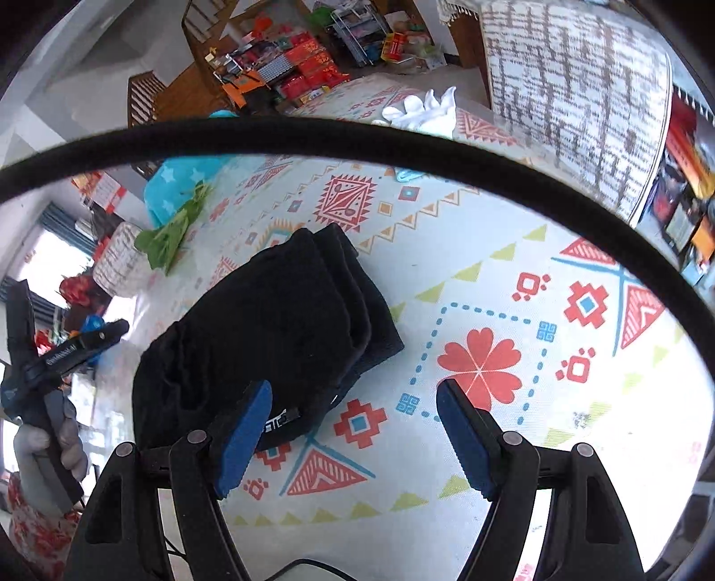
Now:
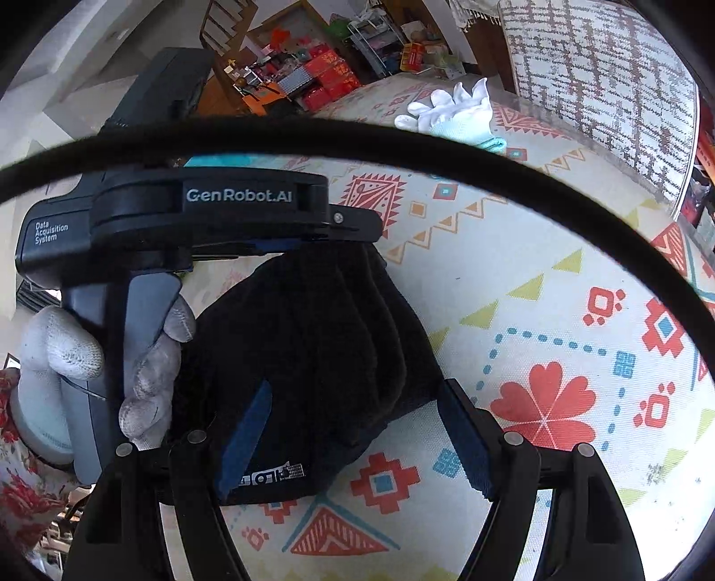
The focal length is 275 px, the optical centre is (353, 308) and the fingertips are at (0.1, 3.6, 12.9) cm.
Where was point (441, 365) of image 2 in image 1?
[399, 330]
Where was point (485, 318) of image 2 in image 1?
[433, 295]
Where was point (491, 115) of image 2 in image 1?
[455, 123]
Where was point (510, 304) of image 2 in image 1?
[453, 284]
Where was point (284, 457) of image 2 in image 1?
[280, 408]
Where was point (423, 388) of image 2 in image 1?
[385, 347]
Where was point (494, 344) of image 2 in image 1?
[440, 314]
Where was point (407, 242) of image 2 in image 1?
[375, 235]
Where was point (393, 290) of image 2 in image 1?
[363, 274]
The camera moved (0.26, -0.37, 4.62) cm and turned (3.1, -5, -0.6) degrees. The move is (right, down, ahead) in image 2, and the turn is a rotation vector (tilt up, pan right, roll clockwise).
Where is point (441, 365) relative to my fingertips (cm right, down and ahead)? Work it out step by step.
In image 1: (399, 330)
Lens distortion: too large to triangulate
Depth by eye ~ 13.2 cm
Right of the camera ~ 4.5 cm
Down from the camera ~ 2.9 cm
From the fingertips = (right, down, depth) - fingertips = (4.5, 2.9, 13.2) - (0.1, 3.6, 12.9) = (4.4, -0.7, 0.3) cm
Between the fingers? maybe
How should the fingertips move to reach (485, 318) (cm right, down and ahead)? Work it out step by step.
In image 1: (433, 295)
Lens distortion: too large to triangulate
Depth by eye ~ 13.0 cm
Right of the camera ~ 6.8 cm
Down from the camera ~ 0.6 cm
From the fingertips = (right, down, depth) - fingertips = (6.8, 0.6, 13.0) - (0.1, 3.6, 12.9) = (6.7, -3.0, 0.1) cm
Between the fingers? no
